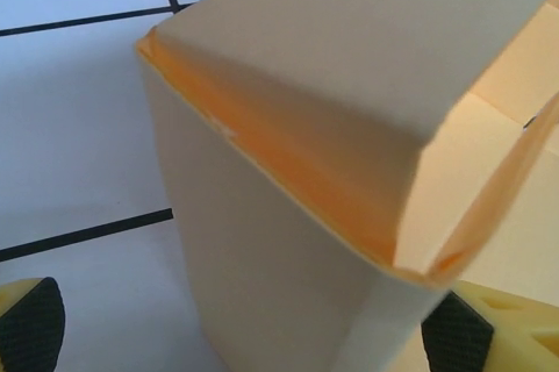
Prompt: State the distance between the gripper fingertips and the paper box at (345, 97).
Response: 5.4 cm.

